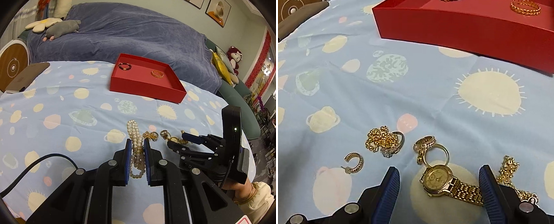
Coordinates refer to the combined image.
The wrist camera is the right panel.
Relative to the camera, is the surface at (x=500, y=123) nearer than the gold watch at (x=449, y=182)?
Nope
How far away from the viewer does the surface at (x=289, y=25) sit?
Its depth is about 41.9 centimeters.
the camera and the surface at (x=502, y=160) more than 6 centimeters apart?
Yep
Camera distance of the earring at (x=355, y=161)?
Depth: 15.5 centimeters.
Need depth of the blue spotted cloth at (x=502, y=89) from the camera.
I'd say 17.5 centimeters.
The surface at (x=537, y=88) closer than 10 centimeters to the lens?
Nope
